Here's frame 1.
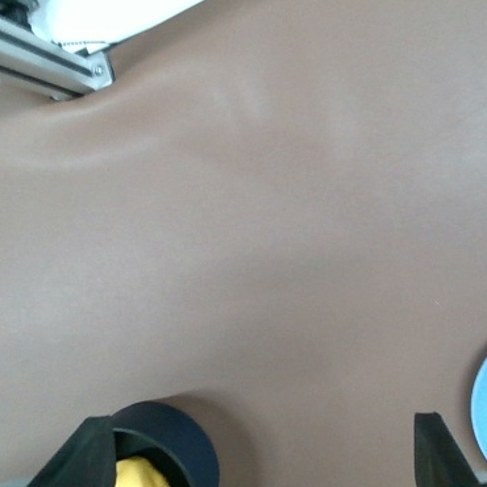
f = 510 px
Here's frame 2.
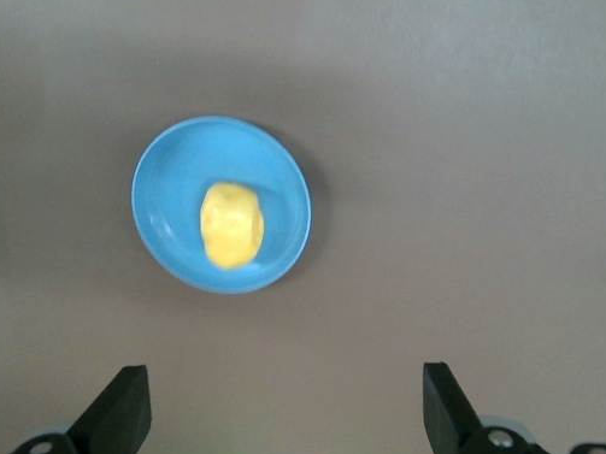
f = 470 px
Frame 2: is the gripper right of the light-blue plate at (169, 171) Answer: Yes.
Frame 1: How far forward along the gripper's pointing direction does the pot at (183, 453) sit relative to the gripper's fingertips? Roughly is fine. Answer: 0.34 meters.
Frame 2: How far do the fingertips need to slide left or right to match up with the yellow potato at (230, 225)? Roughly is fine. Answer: Left by 0.07 meters.
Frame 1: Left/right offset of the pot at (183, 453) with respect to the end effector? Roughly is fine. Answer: Left by 0.10 meters.
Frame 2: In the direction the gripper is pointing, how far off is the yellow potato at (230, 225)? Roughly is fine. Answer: 0.31 meters.
